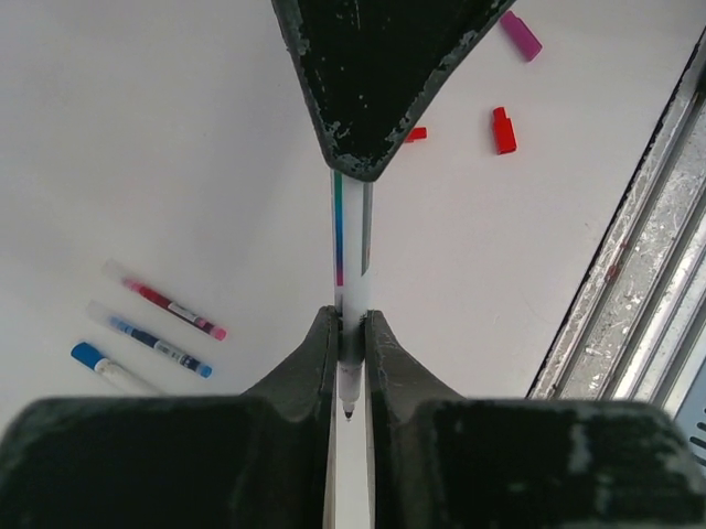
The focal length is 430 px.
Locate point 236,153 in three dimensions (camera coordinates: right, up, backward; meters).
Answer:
(-0.107, 0.100, -0.384)

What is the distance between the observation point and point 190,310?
0.39 metres

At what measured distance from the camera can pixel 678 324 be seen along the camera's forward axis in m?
0.30

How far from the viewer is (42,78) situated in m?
0.44

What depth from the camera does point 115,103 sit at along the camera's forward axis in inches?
16.48

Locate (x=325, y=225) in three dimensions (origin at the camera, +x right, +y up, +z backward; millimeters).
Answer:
(-25, 34, -362)

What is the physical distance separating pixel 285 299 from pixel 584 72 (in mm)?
293

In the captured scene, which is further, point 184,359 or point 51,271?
point 51,271

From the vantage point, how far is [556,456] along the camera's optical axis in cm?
3.2

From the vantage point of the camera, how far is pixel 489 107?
1.095 ft

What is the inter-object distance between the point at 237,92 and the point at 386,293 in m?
0.23

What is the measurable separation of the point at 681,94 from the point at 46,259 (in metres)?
0.57

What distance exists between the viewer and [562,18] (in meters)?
0.32

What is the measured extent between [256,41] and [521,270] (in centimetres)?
30.4

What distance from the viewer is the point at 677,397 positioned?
29.4 centimetres

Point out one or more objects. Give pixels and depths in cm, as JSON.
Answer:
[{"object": "blue-ended pen", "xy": [154, 343], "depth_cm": 39.0}, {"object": "blue-capped pen", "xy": [105, 365], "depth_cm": 39.7}, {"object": "magenta-ended pen", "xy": [172, 310], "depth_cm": 38.7}]

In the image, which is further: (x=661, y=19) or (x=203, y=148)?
(x=203, y=148)

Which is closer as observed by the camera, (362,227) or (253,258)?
(362,227)
